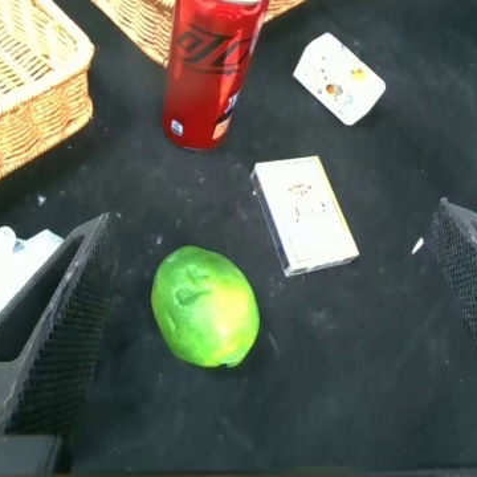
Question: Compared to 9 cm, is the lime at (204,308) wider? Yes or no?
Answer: no

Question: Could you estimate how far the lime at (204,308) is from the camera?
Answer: 10.0 in

